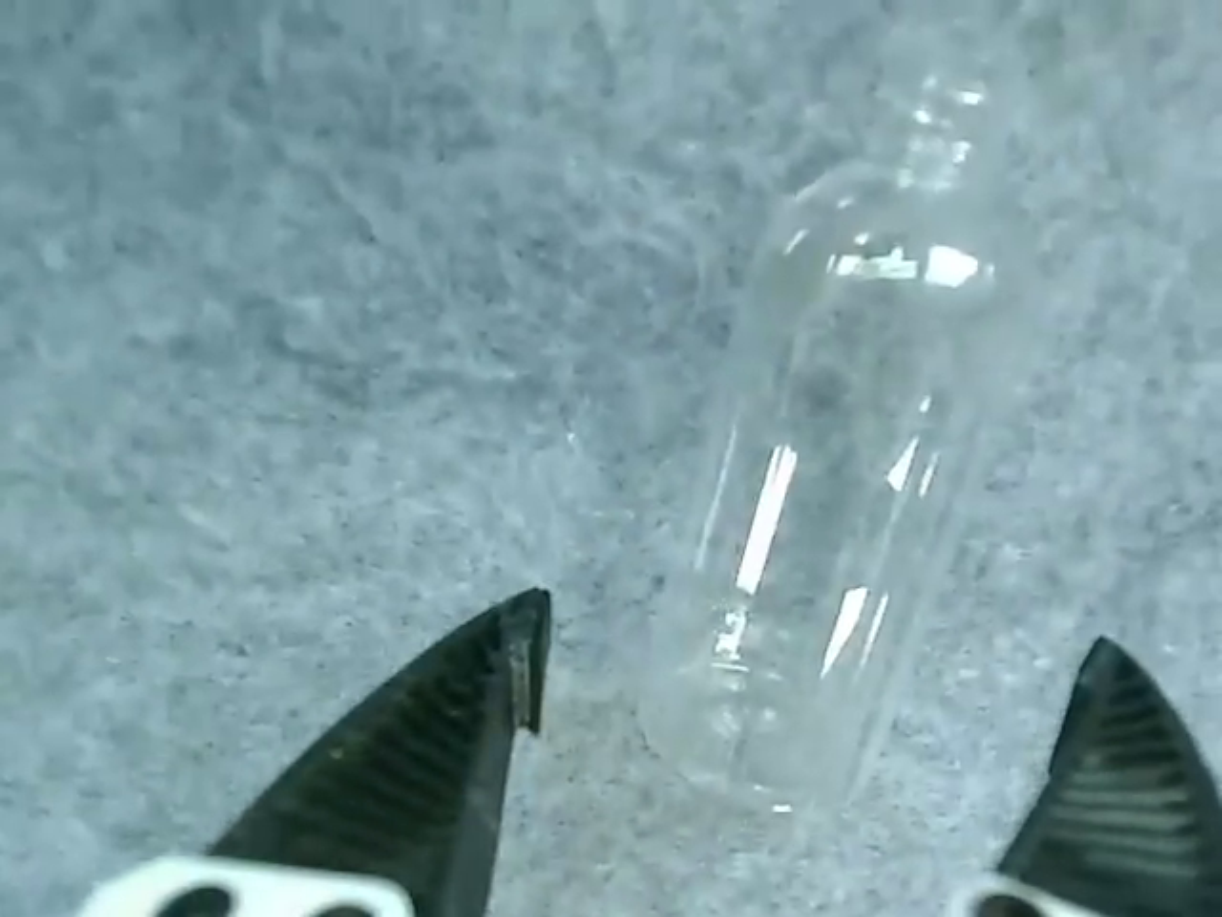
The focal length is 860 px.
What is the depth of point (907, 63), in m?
0.135
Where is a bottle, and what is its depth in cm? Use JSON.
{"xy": [881, 323], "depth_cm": 14.7}
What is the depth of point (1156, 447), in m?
0.156
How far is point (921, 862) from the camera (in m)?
0.183
